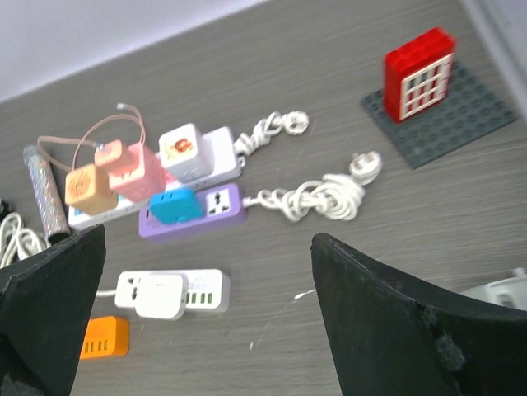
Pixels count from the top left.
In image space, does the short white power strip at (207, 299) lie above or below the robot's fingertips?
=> below
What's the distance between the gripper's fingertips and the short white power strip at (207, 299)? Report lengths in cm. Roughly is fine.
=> 31cm
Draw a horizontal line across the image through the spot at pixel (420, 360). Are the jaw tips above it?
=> yes
